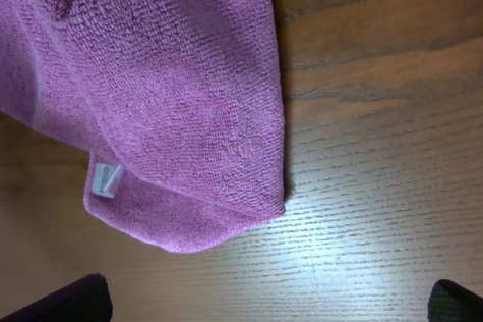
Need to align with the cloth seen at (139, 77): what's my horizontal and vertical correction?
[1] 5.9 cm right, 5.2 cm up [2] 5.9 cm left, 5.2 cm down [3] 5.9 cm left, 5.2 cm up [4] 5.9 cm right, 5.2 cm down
[3] 5.9 cm left, 5.2 cm up

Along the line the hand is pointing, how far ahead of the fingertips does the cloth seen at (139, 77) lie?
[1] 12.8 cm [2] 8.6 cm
[2] 8.6 cm

